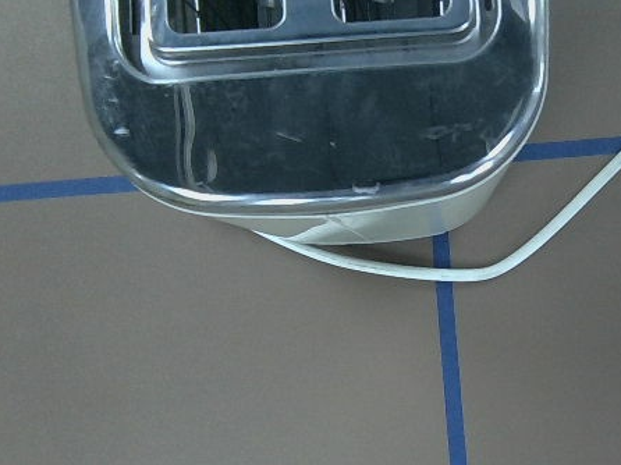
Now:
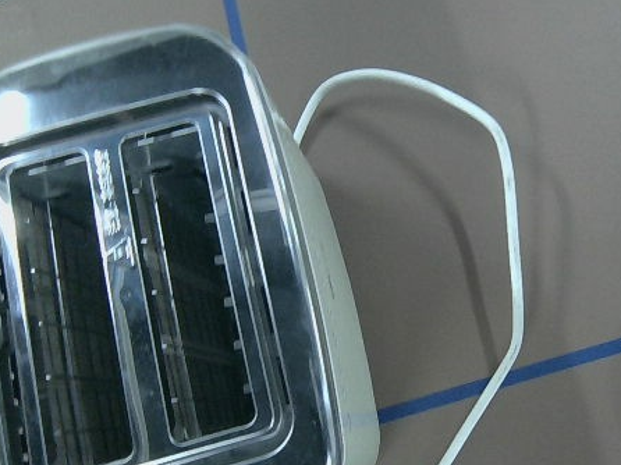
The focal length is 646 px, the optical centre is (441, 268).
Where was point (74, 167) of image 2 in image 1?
out of view
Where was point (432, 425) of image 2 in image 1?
[554, 176]
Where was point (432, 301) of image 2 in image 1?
[582, 35]
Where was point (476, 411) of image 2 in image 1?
[610, 169]
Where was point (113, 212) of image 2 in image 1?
out of view
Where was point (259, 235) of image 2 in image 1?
out of view
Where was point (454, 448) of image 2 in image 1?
[575, 205]
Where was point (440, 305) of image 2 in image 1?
[591, 41]
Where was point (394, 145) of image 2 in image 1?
out of view
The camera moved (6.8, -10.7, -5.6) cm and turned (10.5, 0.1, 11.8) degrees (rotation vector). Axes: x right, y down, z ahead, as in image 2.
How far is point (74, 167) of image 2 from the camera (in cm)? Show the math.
In image 1: out of view, so can't triangulate
Depth by eye ≈ 30.9 cm
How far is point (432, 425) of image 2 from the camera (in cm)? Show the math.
In image 1: (554, 176)
Lens distortion: small
Without the rotation = (554, 176) rotated by (-10.5, -0.1, -11.8) degrees = (543, 273)
Parallax in y = 273 − 425 = -152 px
Pixels from centre = 273 − 268 = 5 px
Depth = (focal length × move down − pixels from centre × move ahead) / parallax = (646 × (-10.7) − 5 × (-5.6)) / (-152) = (-6912.2 − (-28)) / (-152) = -6884.2 / (-152) = 45.3 cm
